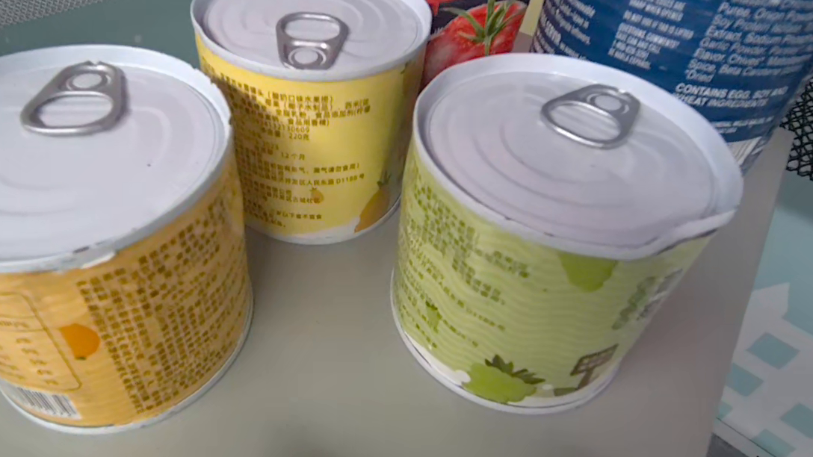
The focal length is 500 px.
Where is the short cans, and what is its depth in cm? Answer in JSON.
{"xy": [48, 228], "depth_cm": 9.4}
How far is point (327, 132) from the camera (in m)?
0.146
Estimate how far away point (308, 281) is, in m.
0.167
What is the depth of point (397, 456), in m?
0.131
